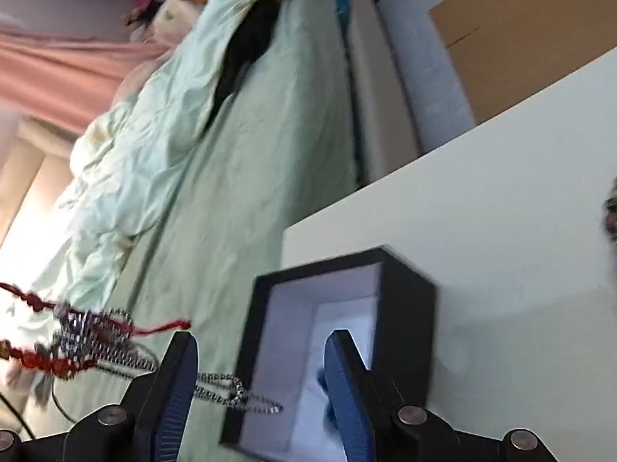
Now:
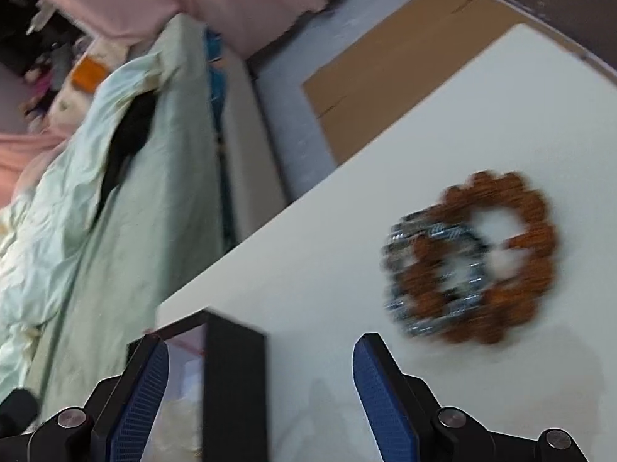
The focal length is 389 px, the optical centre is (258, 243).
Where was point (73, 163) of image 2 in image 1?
[182, 69]
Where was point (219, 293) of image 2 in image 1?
[372, 225]
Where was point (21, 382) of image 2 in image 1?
[107, 295]
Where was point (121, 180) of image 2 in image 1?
[238, 88]
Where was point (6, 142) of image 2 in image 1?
[107, 51]
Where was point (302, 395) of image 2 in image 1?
[480, 370]
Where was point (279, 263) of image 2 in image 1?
[459, 196]
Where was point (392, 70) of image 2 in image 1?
[527, 8]
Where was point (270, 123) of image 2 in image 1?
[393, 47]
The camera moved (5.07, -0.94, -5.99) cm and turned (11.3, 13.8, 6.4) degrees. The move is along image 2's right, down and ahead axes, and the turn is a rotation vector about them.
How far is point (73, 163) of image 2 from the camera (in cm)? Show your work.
Match in image 1: (182, 69)
Lens distortion: too large to triangulate
Estimated depth ≈ 109.1 cm
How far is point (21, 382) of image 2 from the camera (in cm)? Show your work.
Match in image 1: (107, 295)
Lens distortion: too large to triangulate
Estimated depth ≈ 77.2 cm
